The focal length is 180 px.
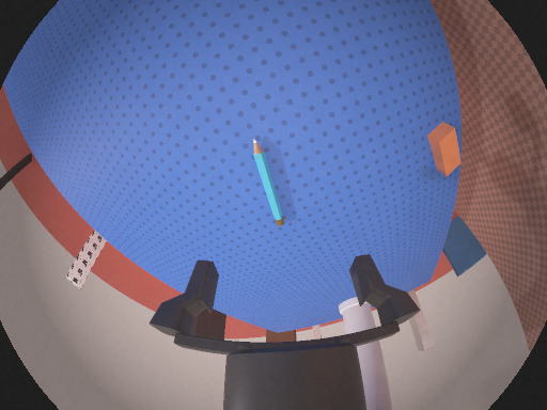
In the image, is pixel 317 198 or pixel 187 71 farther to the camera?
pixel 317 198

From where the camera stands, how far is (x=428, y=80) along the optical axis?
0.347ft

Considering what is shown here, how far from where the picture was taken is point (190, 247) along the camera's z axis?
24.4 cm

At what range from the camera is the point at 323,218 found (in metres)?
0.214

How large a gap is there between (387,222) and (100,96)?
0.382 m

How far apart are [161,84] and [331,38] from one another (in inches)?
5.70

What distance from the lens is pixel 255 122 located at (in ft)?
0.471

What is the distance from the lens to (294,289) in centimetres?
33.2

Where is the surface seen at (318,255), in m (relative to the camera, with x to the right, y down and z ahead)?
(0.067, 0.075, 0.261)

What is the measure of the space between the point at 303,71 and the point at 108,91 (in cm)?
18.8

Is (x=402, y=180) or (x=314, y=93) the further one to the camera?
(x=402, y=180)

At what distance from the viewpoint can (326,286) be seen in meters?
0.331

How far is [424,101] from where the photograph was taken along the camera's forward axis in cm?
12.1

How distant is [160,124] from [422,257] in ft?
1.639

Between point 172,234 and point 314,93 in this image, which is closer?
point 314,93

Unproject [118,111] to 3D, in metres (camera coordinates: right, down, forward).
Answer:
(-0.155, -0.093, 0.121)

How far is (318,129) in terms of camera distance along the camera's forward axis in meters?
0.148
